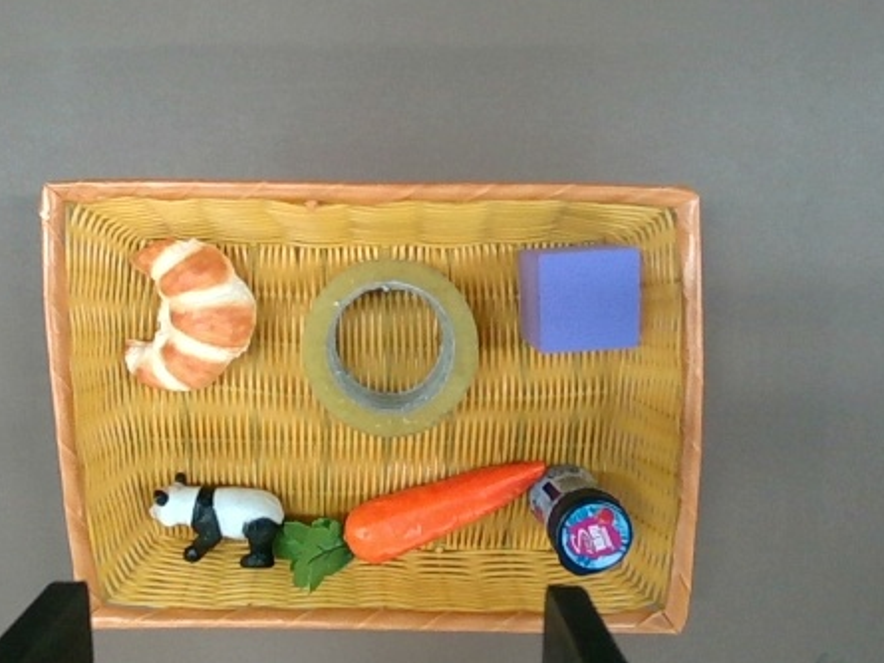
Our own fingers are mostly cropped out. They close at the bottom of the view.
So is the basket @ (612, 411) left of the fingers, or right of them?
Right.
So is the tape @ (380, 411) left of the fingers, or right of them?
Right.
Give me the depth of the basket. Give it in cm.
Approximately 53.0 cm.
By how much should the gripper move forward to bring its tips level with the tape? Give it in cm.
Approximately 32.3 cm.
